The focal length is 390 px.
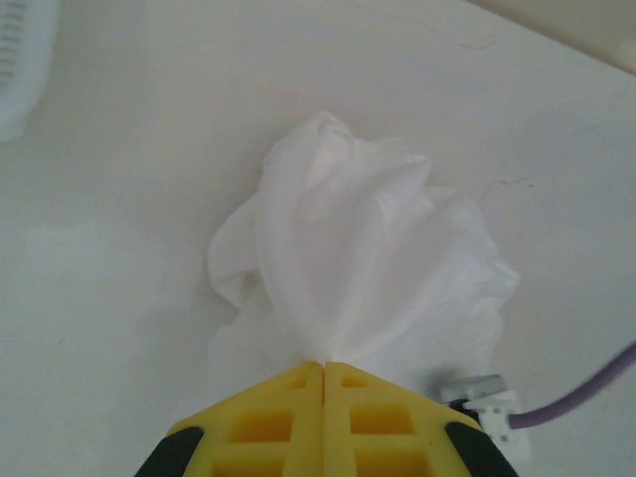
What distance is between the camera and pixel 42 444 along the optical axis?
248mm

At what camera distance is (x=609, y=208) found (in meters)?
0.498

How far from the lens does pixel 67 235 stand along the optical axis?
0.275 meters

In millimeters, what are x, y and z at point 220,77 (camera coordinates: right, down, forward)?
(-86, -141, 341)

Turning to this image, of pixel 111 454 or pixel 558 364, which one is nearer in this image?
pixel 111 454

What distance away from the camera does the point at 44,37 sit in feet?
0.658

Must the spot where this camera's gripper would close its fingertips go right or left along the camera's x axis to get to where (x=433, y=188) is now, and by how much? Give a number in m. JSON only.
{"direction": "right", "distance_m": 0.114}

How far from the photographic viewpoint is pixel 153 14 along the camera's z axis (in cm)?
33.0

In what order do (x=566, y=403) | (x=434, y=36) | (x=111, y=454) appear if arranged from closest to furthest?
(x=111, y=454)
(x=566, y=403)
(x=434, y=36)

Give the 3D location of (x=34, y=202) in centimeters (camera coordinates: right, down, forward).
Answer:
(-20.0, -2.5, 27.2)

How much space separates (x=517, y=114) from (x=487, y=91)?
0.159ft

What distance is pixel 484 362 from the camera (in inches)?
14.75

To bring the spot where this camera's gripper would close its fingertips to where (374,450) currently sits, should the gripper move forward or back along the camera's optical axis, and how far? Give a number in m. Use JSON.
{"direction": "back", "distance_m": 0.034}

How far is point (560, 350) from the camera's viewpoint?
16.54 inches

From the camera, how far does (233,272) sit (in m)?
0.304

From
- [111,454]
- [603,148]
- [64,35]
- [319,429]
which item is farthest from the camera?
[603,148]

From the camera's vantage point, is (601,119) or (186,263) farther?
(601,119)

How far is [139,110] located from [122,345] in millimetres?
181

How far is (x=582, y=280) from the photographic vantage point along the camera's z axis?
454mm

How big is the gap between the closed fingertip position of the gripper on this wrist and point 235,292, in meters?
0.225

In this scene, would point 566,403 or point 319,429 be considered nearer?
point 319,429

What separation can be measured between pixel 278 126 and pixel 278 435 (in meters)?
0.312

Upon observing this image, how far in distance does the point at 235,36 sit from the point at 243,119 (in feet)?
0.269

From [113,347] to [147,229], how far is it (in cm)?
8.8

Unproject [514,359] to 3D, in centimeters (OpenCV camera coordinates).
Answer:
(19.9, 12.3, 39.4)

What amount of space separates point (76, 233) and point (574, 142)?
56.3 cm

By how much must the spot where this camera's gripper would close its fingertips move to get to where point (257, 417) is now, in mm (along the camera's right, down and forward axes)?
(-13, -1, -21)
